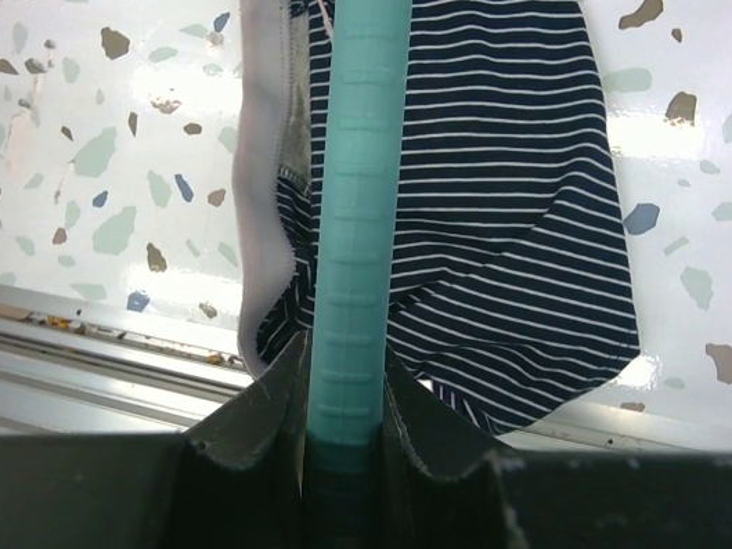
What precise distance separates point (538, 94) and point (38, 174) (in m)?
0.272

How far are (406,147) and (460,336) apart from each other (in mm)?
90

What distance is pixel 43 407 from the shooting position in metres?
0.315

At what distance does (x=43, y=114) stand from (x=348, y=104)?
0.970 feet

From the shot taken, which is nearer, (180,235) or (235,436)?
(235,436)

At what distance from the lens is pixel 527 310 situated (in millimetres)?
243

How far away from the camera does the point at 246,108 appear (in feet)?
0.905

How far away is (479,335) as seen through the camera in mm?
248

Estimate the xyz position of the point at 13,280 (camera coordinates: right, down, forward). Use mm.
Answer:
(-210, 3, 314)

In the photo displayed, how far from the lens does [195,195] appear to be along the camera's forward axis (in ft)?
0.937

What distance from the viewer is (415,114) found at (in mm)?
248

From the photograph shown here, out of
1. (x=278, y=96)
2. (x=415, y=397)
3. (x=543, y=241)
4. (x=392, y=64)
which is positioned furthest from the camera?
(x=278, y=96)

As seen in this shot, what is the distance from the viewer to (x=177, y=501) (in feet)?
0.139

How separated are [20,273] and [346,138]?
0.312 metres

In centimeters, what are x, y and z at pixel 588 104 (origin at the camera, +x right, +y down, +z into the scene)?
(9.3, -7.1, 23.1)

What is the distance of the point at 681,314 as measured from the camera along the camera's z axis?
24.4 centimetres

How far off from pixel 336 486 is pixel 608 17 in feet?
0.784

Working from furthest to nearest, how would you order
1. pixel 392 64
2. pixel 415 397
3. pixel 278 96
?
pixel 278 96 > pixel 415 397 > pixel 392 64

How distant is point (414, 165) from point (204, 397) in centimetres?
16.8

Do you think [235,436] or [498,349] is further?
[498,349]

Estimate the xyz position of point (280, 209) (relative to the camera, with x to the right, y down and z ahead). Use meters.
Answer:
(-0.041, -0.031, 0.259)

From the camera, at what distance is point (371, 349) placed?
0.083m
